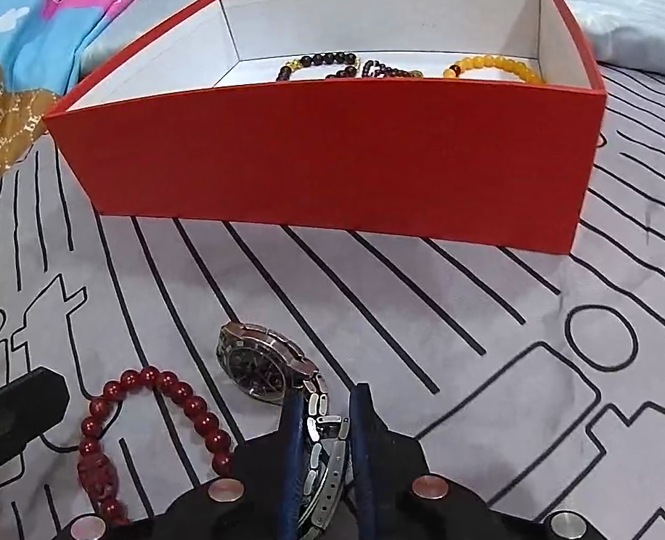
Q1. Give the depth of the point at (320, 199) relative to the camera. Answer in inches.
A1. 6.6 inches.

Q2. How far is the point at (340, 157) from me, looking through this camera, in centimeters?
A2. Looks like 14.9 centimeters.

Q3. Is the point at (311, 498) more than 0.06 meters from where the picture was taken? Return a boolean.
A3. true

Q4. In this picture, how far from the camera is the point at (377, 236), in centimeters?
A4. 17.1 centimeters, roughly.

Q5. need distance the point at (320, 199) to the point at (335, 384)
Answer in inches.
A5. Straight line: 2.8 inches.

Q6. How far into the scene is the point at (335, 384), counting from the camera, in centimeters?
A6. About 13.4 centimeters.

